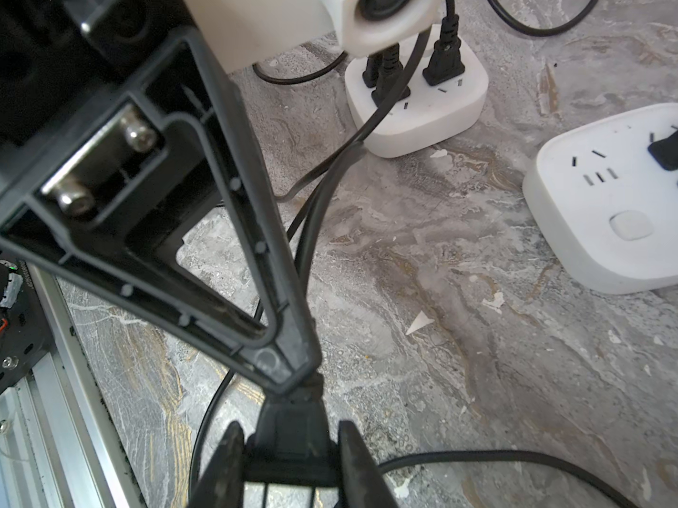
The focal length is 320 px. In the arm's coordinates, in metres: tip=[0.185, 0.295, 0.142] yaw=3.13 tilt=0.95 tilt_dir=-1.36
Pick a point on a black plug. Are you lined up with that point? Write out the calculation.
Black plug: pixel (289, 435)
Spot straight below the gripper: (295, 439)
Gap right in the image ~ 0.001 m
Gap up in the image ~ 0.002 m
Image right, in the arm's axes = (cos(yaw), sin(yaw)) = (cos(3.13), sin(3.13)) = (-1.000, 0.012)
Image up, in the arm's axes = (-sin(yaw), cos(yaw)) = (-0.012, -1.000)
Move = gap right * image right + gap up * image up = 0.001 * (-1.000, 0.012) + 0.002 * (-0.012, -1.000) = (-0.001, -0.002) m
New position = tip + move = (0.185, 0.295) + (-0.001, -0.002) = (0.184, 0.293) m
Length of the move = sqrt((-0.001)**2 + (-0.002)**2) = 0.002 m
Lined up (within 0.02 m)? 0.002 < 0.02, so yes
